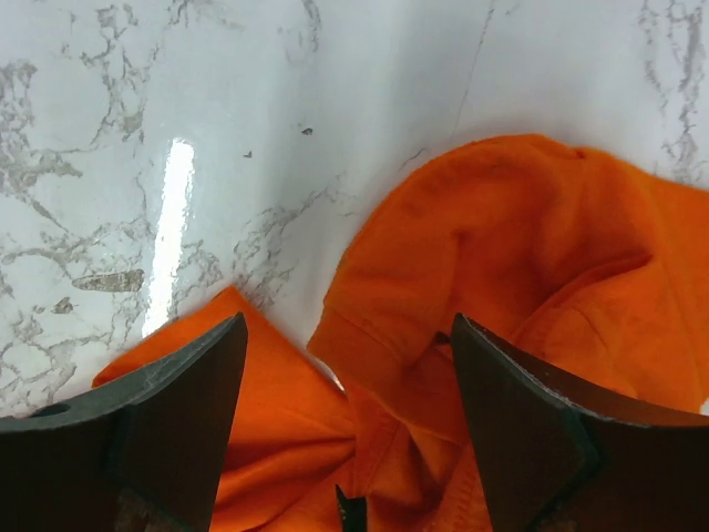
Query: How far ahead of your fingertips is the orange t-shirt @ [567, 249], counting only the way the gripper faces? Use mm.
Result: 25mm
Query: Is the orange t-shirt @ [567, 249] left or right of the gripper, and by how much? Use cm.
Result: Right by 8.1cm
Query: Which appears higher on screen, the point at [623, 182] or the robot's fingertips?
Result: The point at [623, 182]
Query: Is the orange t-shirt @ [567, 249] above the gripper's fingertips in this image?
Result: Yes
